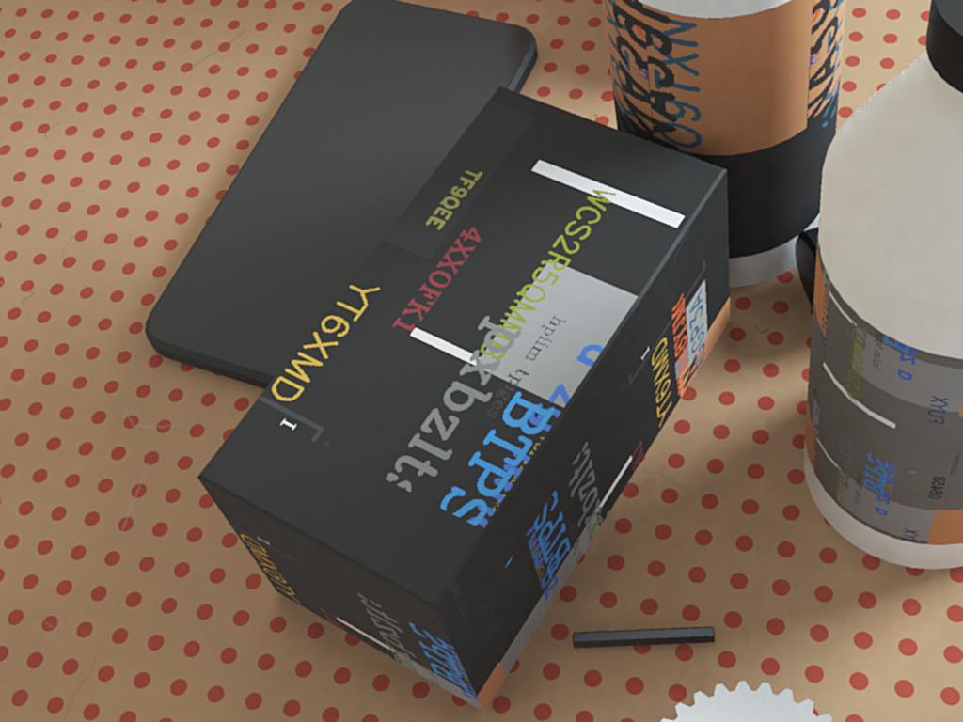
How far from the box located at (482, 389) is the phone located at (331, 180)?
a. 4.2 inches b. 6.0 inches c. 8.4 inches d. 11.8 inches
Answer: b.
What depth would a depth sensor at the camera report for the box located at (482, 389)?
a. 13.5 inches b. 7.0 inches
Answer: a.
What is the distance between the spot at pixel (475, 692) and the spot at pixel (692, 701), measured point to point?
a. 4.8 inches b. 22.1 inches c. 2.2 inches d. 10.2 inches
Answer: c.
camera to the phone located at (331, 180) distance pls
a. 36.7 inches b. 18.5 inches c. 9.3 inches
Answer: b.
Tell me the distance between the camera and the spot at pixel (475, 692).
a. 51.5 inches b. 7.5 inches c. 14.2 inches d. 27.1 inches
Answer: c.
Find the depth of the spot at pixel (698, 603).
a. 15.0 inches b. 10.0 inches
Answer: a.
